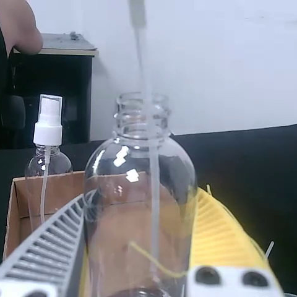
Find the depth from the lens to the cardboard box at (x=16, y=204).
about 305 mm
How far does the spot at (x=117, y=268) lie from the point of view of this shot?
about 104 mm
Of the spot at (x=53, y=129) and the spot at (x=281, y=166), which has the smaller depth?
the spot at (x=53, y=129)
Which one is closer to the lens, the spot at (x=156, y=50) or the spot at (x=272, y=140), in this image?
the spot at (x=272, y=140)
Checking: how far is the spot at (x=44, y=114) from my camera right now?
about 241 mm
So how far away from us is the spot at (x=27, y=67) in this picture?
about 1594 mm
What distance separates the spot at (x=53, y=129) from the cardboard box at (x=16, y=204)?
about 117 mm
